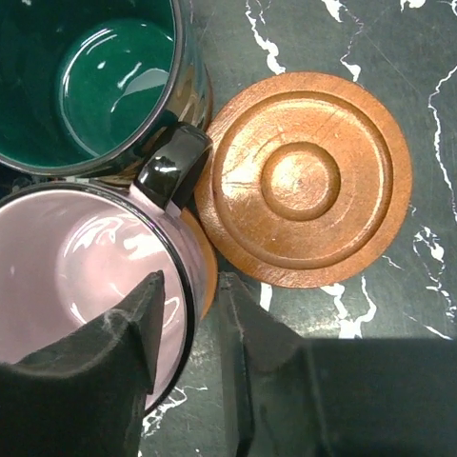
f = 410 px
Along where the gripper points, the separation between its tips and the dark green cup at (69, 76) is 11 centimeters.
Measured against the claw, the coaster at (304, 189) lies right.
Distance from the fingertips to the mauve-pink cup at (69, 242): 6 centimeters.
To grasp the dark green cup at (69, 76), the jaws have to slide left.
